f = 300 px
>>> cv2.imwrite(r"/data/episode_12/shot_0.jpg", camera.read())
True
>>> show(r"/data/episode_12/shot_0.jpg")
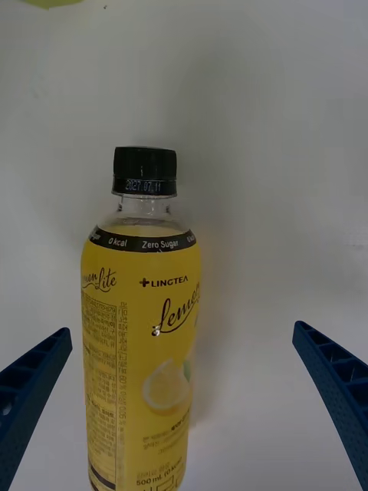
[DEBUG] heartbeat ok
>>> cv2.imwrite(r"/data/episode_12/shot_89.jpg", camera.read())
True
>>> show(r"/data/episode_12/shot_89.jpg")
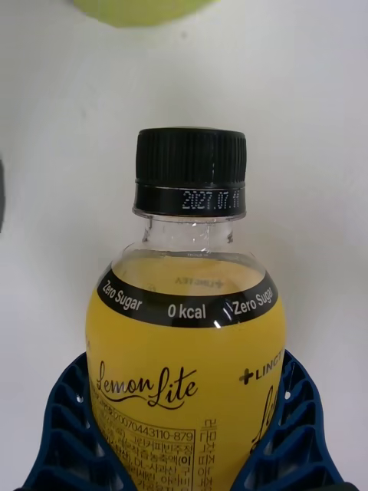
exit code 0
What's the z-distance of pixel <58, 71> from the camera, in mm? 194 mm
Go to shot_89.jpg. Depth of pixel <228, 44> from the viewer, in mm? 161 mm
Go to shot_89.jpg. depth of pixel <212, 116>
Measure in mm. 167 mm
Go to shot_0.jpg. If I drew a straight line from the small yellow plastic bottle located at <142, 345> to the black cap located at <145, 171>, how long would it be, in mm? 81 mm
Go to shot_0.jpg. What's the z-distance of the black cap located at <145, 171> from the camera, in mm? 137 mm
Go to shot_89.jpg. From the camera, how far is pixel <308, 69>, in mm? 151 mm
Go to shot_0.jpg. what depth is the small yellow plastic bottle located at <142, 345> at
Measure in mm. 140 mm
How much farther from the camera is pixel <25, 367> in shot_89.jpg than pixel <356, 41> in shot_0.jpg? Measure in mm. 91 mm
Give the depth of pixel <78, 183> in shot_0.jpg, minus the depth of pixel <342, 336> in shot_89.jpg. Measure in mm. 46 mm
